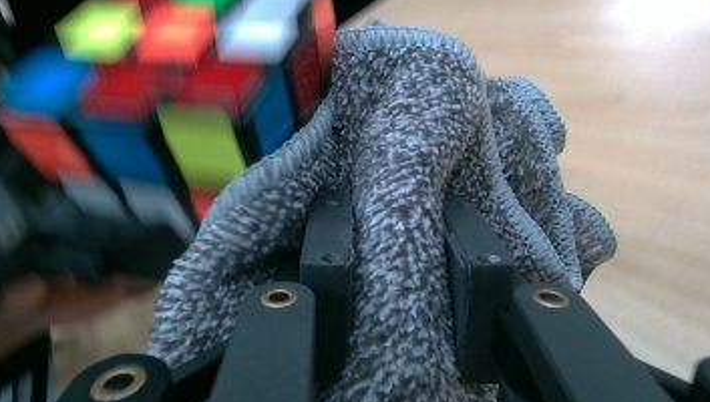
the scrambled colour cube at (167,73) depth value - 0.095 m
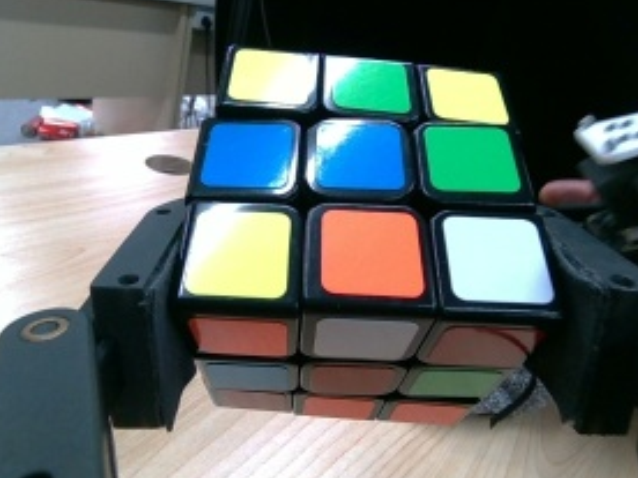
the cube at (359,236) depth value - 0.085 m
